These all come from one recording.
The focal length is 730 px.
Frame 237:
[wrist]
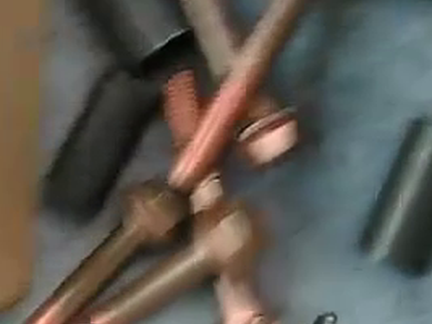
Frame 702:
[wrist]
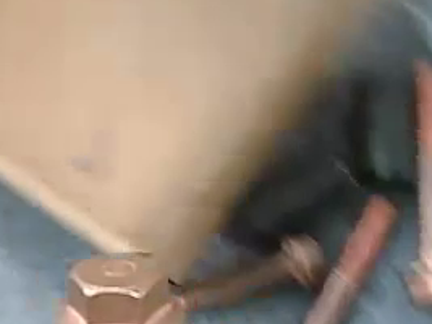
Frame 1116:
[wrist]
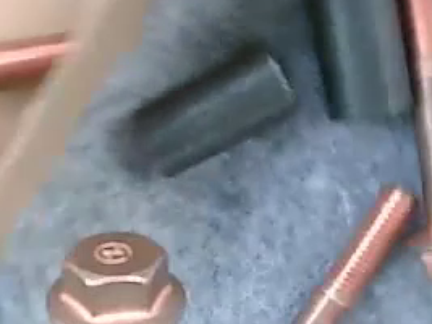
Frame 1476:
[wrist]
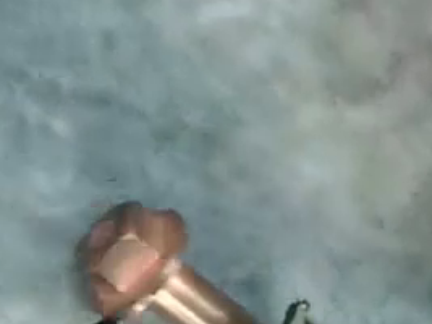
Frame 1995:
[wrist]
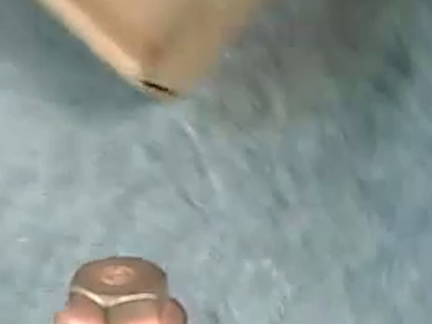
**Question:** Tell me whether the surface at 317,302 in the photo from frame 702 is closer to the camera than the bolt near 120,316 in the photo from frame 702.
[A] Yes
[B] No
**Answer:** B

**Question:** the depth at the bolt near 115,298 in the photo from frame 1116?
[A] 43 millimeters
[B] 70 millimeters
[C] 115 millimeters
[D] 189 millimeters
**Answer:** C

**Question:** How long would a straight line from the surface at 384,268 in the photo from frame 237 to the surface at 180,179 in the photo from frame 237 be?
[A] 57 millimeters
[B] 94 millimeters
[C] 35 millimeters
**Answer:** A

